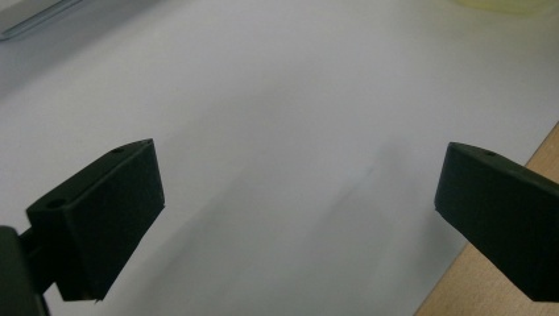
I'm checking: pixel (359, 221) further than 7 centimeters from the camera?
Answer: yes
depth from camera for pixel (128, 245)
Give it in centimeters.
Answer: around 7.6 centimeters
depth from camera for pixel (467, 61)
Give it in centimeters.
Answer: around 15.2 centimeters
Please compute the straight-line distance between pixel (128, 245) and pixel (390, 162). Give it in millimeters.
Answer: around 107 millimeters
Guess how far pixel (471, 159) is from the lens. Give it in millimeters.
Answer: around 76 millimeters
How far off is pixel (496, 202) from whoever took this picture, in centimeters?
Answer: around 7.0 centimeters
